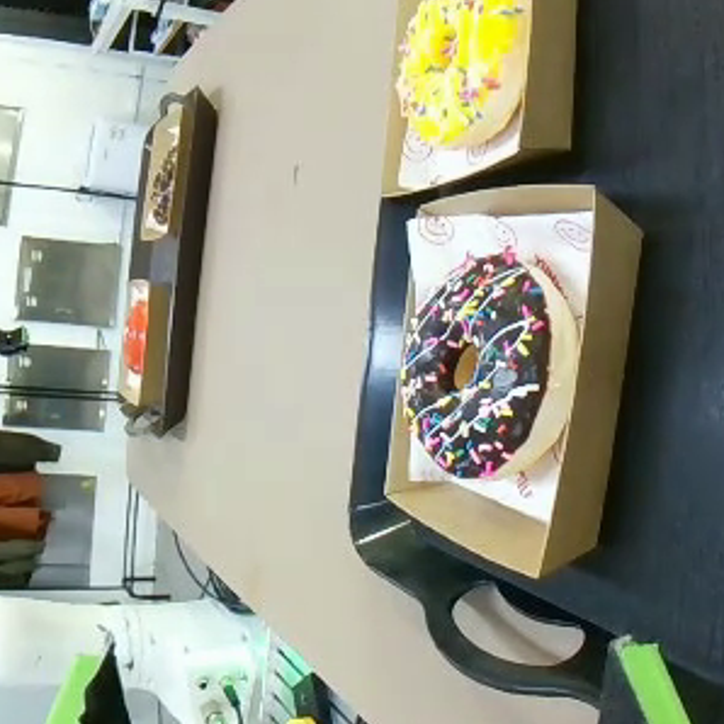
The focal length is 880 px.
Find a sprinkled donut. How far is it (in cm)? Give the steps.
Pixel: (496, 317)
Endpoints: (489, 256), (489, 477)
Size in the image = 477 − 256 = 221 px
Actual size ≈ 9.0 cm
Depth = focal length × actual size ÷ size in the image = 880 × 9.0 ÷ 221 = 35.8 cm
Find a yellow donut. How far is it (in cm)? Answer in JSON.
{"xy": [470, 27], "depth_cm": 37.2}
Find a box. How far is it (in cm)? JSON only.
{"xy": [523, 543], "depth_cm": 33.4}
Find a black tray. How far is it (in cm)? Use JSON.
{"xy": [708, 122], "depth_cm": 29.0}
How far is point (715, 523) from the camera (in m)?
0.283
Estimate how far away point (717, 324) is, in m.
0.286
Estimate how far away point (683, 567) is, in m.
0.294
